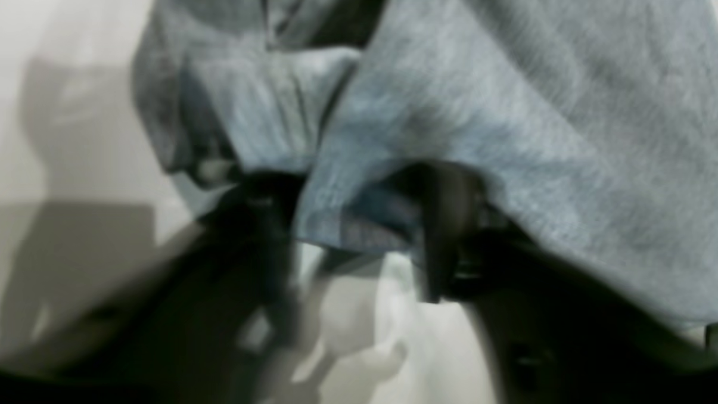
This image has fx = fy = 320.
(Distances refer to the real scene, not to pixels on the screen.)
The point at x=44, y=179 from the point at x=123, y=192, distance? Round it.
2cm
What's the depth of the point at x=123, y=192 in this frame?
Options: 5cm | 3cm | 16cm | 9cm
9cm
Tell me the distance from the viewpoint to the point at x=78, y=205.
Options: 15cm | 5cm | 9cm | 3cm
9cm
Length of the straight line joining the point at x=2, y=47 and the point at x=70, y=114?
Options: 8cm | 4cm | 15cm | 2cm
2cm
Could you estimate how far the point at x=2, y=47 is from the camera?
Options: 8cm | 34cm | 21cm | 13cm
8cm
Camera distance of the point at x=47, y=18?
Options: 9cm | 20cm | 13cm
9cm
